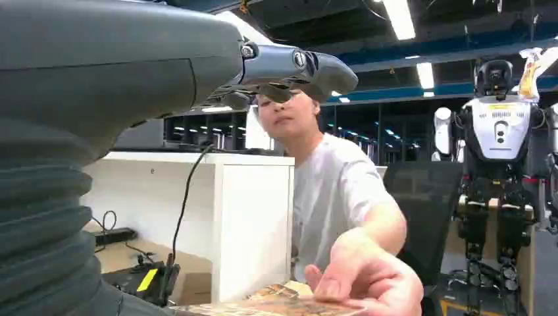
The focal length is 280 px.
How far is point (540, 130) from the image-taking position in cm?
148.4

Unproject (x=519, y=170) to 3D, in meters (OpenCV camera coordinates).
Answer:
(1.289, 0.061, 1.523)

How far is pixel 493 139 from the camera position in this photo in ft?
5.01

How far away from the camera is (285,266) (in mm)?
502

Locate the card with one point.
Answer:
(276, 307)

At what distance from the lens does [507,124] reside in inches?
58.46

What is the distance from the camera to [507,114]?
148.2cm

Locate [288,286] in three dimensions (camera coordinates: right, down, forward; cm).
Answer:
(0.8, 21.1, 46.5)

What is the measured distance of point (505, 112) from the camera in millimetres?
1490

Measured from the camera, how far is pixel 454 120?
1.69m

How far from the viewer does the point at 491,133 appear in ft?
5.01
